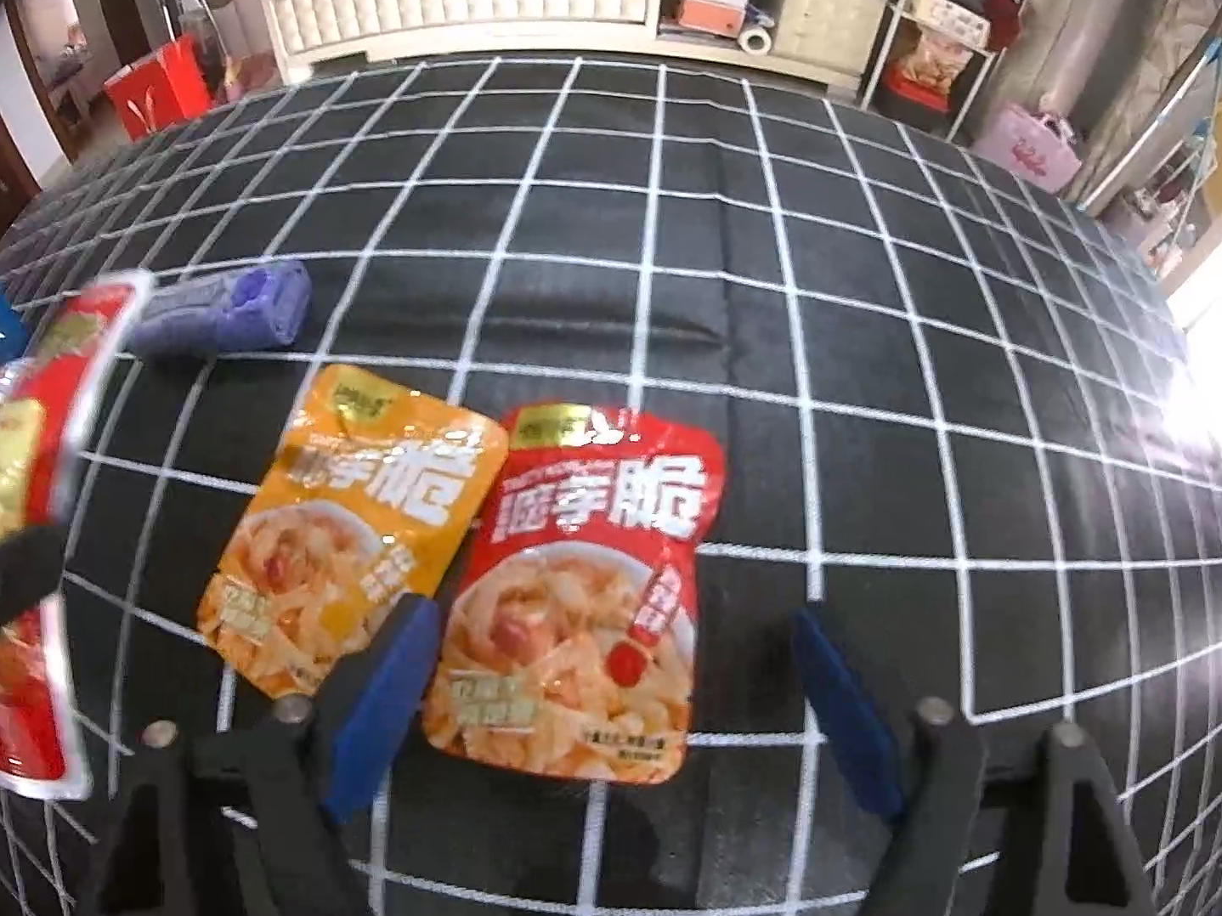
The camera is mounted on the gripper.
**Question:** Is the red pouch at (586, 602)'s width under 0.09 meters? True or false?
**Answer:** true

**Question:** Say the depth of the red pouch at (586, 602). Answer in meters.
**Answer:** 0.113 meters

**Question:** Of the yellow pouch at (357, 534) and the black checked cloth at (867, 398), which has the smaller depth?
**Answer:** the yellow pouch

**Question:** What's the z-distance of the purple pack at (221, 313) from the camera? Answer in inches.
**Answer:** 5.3 inches

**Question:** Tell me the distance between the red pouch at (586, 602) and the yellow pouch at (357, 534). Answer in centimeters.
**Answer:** 6.1 centimeters

